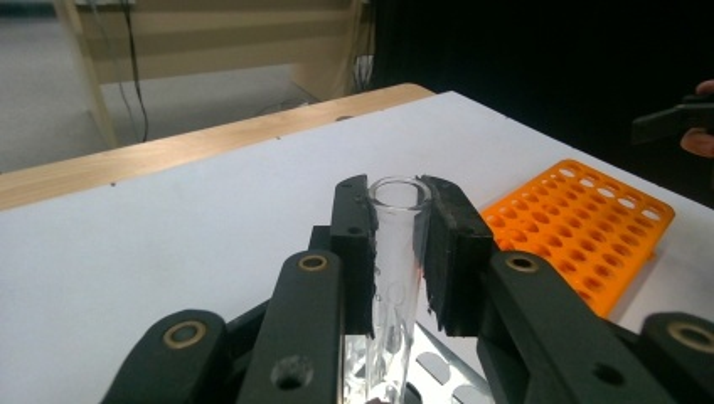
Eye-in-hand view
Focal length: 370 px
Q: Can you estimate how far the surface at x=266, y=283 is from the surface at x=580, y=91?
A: I get 1124 millimeters.
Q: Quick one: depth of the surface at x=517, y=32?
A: 1183 millimeters or so.
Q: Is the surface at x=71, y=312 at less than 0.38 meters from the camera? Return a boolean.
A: true
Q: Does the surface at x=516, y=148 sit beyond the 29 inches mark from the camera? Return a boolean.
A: false
